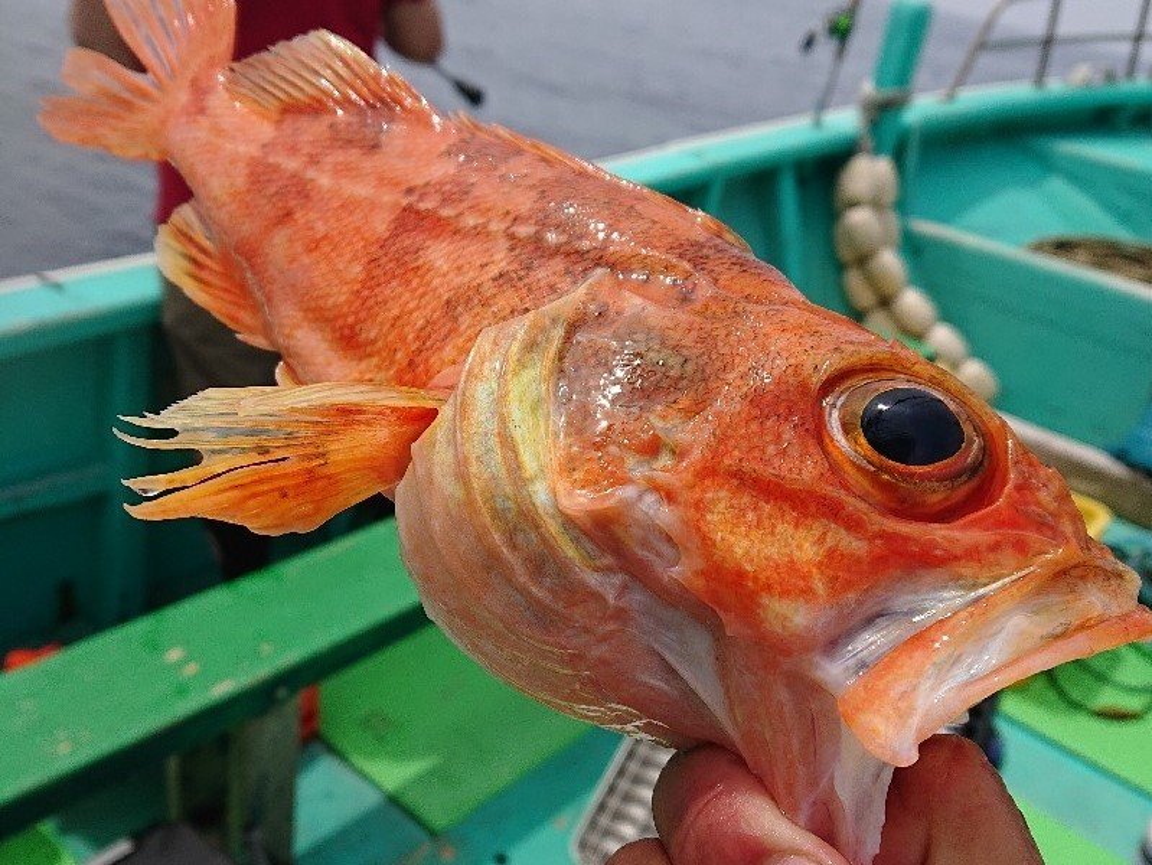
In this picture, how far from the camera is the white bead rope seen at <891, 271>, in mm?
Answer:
Roughly 2625 mm.
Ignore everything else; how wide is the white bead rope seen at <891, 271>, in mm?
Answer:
Roughly 113 mm.
